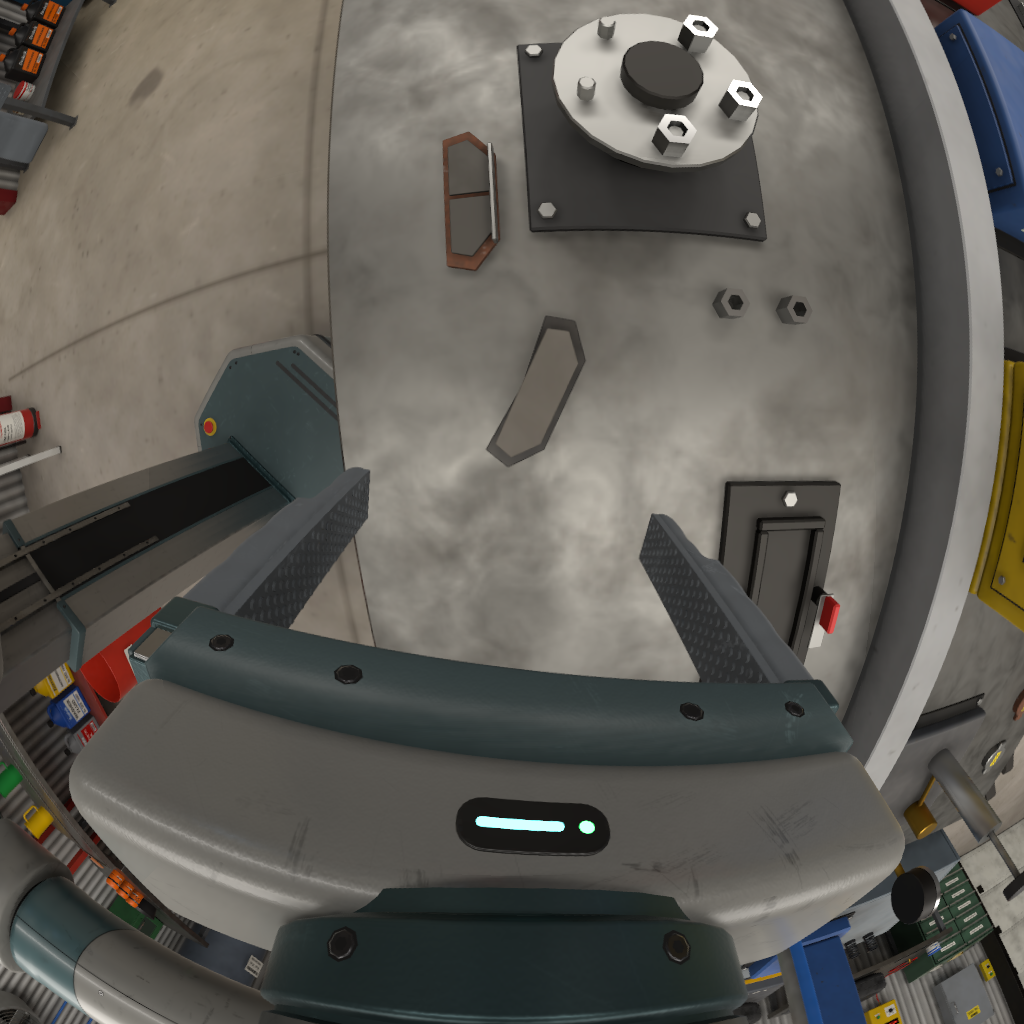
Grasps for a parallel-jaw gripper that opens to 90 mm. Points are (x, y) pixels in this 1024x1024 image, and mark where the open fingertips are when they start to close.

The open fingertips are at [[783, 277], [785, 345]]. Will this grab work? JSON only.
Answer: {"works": true}

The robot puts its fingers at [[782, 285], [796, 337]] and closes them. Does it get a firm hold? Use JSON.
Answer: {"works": true}

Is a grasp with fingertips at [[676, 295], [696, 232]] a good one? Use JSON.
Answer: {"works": false, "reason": "misses"}

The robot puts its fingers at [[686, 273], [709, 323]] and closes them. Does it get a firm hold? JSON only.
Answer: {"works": false, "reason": "slips"}

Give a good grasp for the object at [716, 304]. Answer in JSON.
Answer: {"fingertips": [[716, 279], [737, 330]]}

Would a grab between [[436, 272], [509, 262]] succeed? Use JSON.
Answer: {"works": false, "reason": "slips"}

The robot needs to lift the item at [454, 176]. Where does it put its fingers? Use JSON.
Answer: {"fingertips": [[427, 223], [516, 217]]}

